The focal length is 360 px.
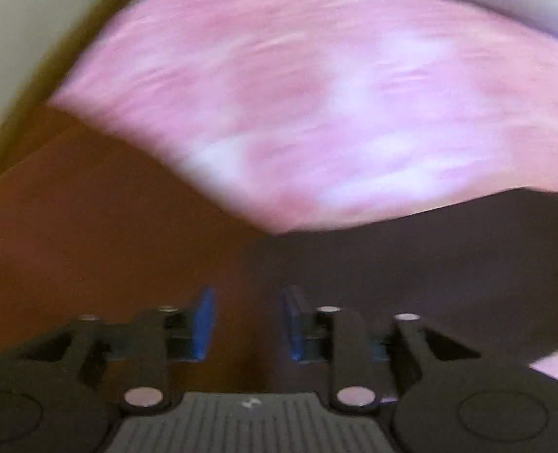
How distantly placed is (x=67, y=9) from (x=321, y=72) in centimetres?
121.3

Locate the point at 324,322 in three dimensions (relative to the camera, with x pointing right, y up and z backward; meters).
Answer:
(0.014, -0.029, -0.107)

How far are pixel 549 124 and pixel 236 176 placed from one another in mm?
375

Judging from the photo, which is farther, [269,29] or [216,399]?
[269,29]

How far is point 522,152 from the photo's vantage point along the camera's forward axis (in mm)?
320

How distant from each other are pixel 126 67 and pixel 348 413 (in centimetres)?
42.9

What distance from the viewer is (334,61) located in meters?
0.369

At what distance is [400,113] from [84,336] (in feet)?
1.118

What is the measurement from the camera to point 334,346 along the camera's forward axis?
0.279ft

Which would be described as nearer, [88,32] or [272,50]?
[272,50]

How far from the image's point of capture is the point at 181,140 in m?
0.328

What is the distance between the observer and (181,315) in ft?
0.348

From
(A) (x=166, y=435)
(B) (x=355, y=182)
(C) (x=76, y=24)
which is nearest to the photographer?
(A) (x=166, y=435)

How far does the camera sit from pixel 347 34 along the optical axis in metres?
0.385

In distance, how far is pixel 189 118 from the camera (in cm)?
34.0

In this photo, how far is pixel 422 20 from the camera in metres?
0.397

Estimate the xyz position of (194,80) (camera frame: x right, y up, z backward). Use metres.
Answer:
(-0.089, 0.157, -0.361)

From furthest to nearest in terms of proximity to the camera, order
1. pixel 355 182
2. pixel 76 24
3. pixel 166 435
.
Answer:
pixel 76 24, pixel 355 182, pixel 166 435

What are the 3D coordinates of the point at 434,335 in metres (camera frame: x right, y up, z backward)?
(0.043, -0.030, -0.091)

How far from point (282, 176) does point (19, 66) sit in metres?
1.142

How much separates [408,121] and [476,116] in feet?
0.281

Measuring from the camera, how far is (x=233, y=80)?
14.18 inches

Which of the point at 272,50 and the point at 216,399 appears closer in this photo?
the point at 216,399
